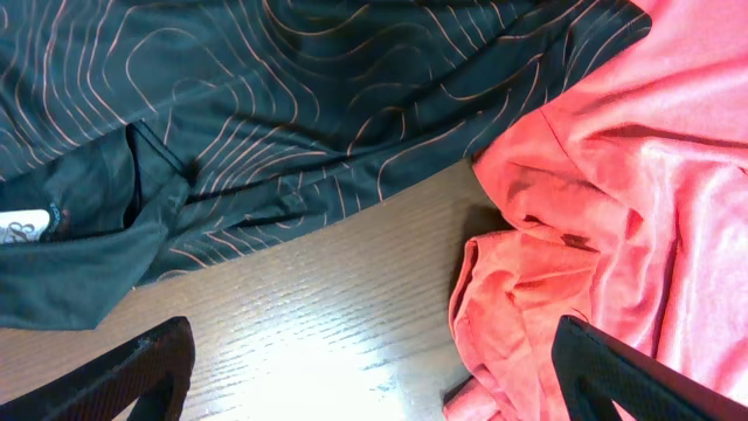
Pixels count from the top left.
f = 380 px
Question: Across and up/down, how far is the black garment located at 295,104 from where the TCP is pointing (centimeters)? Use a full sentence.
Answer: To line the gripper up with the black garment located at 295,104, it should move 5.4cm to the left and 2.7cm up.

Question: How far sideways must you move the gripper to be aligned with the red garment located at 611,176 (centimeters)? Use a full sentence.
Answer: Measured sideways from the fingers, the position of the red garment located at 611,176 is 16.3cm to the right.

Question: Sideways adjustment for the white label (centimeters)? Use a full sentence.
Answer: In the left-right direction, the white label is displaced from the claw by 23.6cm to the left.

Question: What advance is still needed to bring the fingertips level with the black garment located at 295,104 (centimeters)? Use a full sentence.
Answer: Along the tool axis, the black garment located at 295,104 sits beyond the tool tip by 19.8cm.

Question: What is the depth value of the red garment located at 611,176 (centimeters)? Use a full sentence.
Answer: Seen from the camera, the red garment located at 611,176 lies at a depth of 25.6cm.

